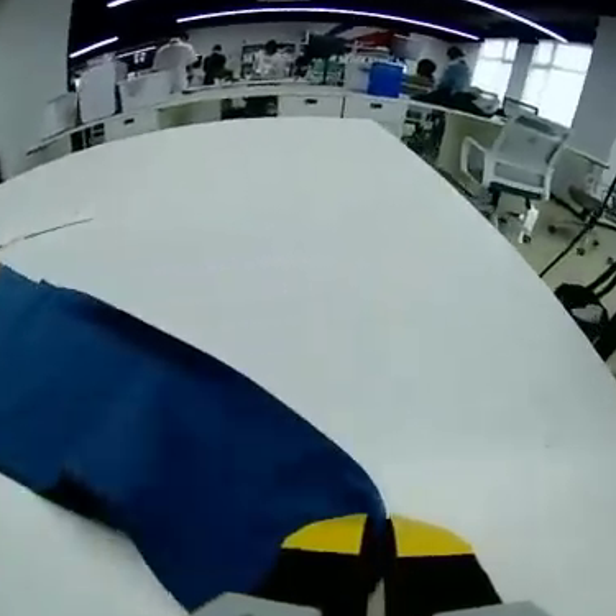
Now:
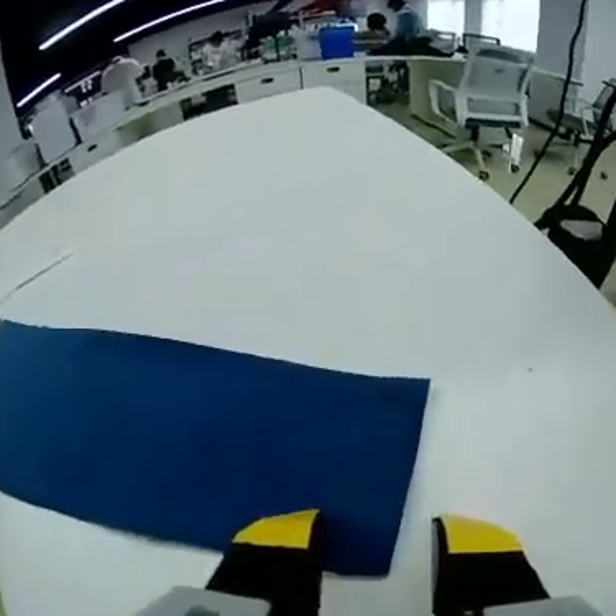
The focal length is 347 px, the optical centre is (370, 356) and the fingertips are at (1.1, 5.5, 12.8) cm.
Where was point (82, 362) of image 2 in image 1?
[73, 331]
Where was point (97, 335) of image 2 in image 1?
[95, 306]
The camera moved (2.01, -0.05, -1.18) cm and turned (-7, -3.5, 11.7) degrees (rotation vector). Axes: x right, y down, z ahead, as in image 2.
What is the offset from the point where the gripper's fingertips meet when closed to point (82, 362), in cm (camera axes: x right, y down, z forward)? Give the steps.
In image 1: (73, 331)
Lens distortion: too large to triangulate
Depth ≈ 18.2 cm
Right of the camera ≈ -20.3 cm
Down from the camera ≈ 0.4 cm
From the fingertips = (right, down, depth) - fingertips = (-20.3, 0.4, 18.2) - (1.1, 5.5, 12.8) = (-21.4, -5.1, 5.4) cm
Between the fingers? no
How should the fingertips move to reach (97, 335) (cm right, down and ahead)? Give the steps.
In image 1: (95, 306)
Lens distortion: too large to triangulate
Depth ≈ 19.5 cm
Right of the camera ≈ -19.9 cm
Down from the camera ≈ -1.5 cm
From the fingertips = (right, down, depth) - fingertips = (-19.9, -1.5, 19.5) - (1.1, 5.5, 12.8) = (-21.0, -7.0, 6.7) cm
Between the fingers? no
